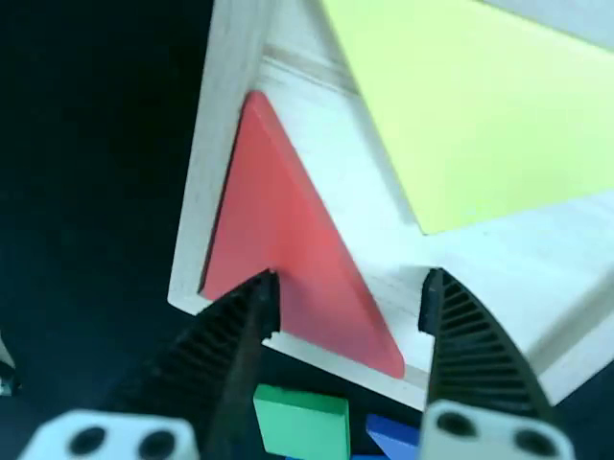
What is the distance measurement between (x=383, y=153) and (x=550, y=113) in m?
0.037

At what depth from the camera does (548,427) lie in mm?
74

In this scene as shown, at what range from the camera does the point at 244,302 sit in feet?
0.373

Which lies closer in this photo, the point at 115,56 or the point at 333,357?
the point at 115,56

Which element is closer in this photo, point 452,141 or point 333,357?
point 452,141

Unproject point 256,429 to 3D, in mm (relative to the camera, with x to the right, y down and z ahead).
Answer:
(-20, 93, 198)

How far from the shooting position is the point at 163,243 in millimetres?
148

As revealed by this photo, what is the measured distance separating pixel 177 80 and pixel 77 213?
66mm

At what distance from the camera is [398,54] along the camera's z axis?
0.298 ft

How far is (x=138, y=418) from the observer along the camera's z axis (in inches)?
3.11

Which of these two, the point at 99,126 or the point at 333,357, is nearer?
the point at 99,126

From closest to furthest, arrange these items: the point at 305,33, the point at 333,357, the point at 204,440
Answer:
the point at 204,440, the point at 305,33, the point at 333,357

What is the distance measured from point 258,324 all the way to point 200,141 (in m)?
0.052

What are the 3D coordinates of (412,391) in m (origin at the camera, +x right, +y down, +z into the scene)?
(0.038, 0.058, 0.152)

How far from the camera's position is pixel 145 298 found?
0.168 meters

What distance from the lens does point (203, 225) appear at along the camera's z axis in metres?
0.136

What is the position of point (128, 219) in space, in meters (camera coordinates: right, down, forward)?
(-0.058, -0.001, 0.145)

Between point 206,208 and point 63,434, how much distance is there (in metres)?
0.071

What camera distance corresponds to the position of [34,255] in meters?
0.167

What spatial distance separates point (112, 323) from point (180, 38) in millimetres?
125

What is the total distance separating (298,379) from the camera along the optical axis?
17.0cm

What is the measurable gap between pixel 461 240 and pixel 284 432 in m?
0.117

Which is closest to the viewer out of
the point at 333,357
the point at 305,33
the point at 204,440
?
the point at 204,440
